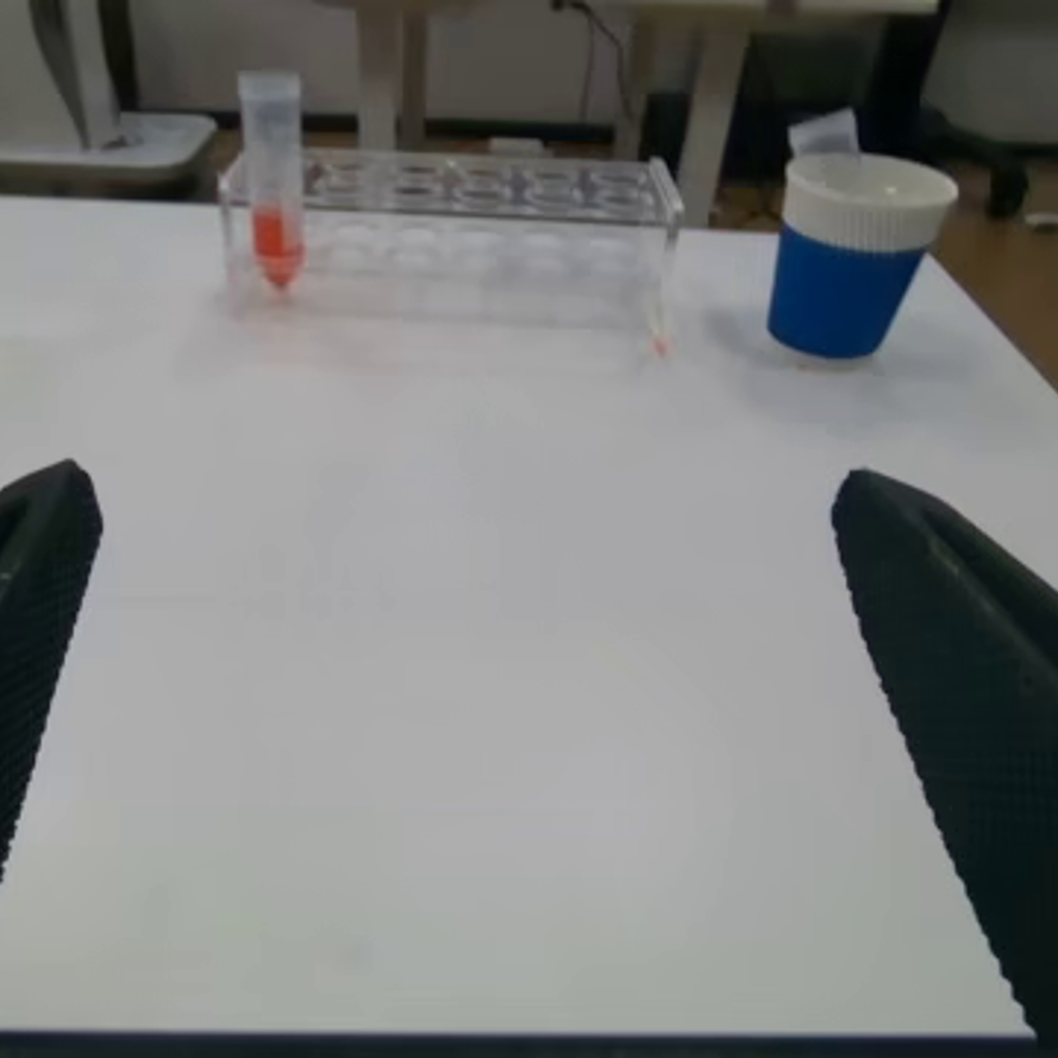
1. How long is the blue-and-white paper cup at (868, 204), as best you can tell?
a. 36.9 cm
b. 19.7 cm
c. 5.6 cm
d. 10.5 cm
d. 10.5 cm
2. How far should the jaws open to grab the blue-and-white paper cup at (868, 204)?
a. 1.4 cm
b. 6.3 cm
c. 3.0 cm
b. 6.3 cm
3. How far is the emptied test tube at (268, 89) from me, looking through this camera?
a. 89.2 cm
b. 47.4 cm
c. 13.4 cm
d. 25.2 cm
b. 47.4 cm
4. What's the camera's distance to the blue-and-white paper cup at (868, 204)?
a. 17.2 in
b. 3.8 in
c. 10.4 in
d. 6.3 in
a. 17.2 in
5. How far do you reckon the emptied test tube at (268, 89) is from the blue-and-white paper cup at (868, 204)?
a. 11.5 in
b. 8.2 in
a. 11.5 in
